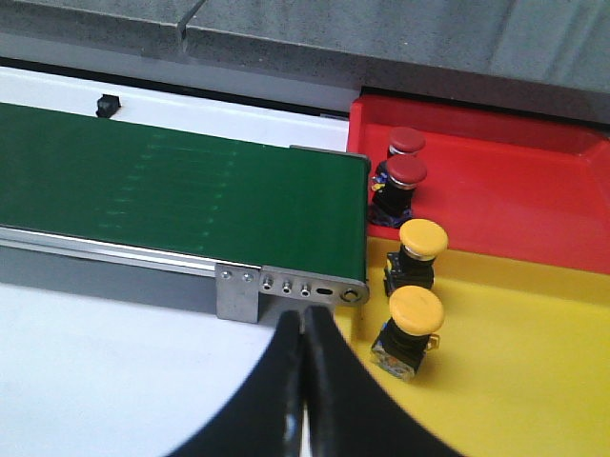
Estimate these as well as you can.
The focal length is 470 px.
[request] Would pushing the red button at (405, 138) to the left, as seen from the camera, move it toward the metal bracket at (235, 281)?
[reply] Yes
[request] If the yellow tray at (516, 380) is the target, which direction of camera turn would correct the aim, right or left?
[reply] Right
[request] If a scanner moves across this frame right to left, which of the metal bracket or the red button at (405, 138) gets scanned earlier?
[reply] The red button
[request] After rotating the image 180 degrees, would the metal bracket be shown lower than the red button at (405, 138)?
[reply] No
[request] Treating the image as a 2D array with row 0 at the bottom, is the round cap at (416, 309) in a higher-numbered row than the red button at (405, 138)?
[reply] No
